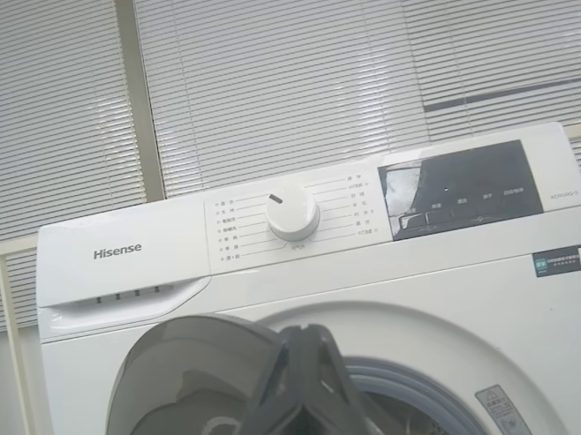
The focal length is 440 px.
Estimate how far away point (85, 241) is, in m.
0.453
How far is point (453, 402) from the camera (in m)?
0.423
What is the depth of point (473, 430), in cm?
42.0
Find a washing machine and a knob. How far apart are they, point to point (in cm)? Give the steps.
Washing machine: pixel (420, 247), depth ≈ 41.3 cm
Knob: pixel (291, 205), depth ≈ 41.8 cm
Difference across the image ≈ 12.9 cm
Depth difference = 41.8 - 41.3 = 0.5 cm
Straight-line distance = sqrt(difference across the image^2 + depth difference^2) = sqrt(12.9^2 + 0.5^2) = 12.9 cm
